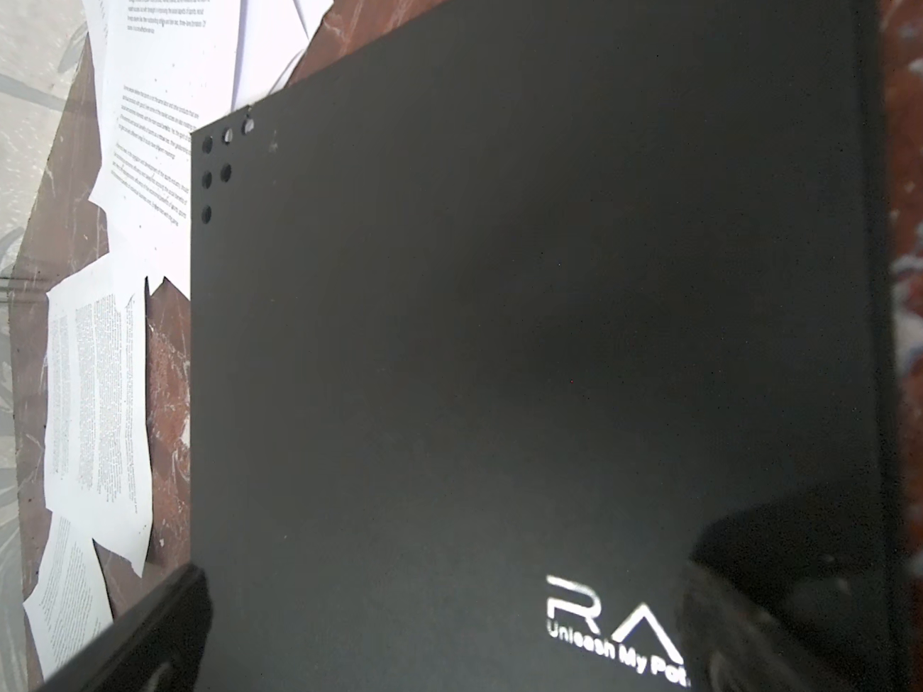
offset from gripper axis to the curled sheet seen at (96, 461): left by 0.265 m, down by 0.182 m
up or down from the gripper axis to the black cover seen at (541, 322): up
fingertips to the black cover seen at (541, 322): 0.061 m
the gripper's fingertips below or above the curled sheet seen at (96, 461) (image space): below
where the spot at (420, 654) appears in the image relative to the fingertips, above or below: below
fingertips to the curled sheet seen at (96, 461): 0.397 m
